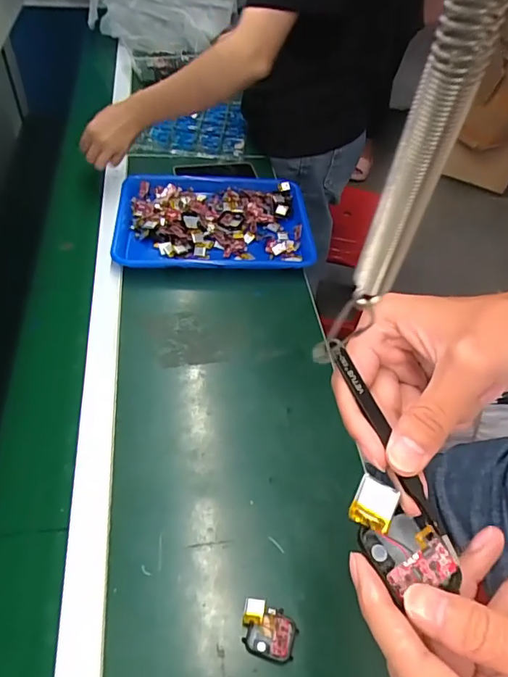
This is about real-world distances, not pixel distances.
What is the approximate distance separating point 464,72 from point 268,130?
1.22 meters

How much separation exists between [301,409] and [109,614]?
1.012ft

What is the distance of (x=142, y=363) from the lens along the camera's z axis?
64.9 cm

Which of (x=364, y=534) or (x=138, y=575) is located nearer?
(x=364, y=534)

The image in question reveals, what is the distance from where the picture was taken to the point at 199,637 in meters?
0.45

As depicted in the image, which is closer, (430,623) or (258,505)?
(430,623)

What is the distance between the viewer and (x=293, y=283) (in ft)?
2.49

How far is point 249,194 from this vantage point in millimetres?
873

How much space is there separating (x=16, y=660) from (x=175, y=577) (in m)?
0.17

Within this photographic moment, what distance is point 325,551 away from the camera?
50.0 centimetres

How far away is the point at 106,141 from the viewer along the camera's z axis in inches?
31.89

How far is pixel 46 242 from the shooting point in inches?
30.83

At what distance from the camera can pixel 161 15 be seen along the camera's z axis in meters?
1.25

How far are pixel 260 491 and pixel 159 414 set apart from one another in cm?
16.0

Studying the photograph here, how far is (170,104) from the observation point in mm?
772

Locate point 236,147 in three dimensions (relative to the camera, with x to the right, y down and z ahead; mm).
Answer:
(-37, -411, 1023)

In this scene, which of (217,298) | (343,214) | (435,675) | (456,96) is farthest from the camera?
(456,96)

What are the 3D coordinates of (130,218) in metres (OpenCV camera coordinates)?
(-0.217, -0.211, 0.835)

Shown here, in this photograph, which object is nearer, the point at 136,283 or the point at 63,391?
the point at 63,391

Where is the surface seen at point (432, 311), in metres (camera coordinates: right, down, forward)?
(0.097, -0.015, 0.256)

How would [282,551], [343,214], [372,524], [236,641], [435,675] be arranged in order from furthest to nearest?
1. [343,214]
2. [282,551]
3. [236,641]
4. [372,524]
5. [435,675]

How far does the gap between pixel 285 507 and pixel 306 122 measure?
911 mm

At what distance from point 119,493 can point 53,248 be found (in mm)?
451
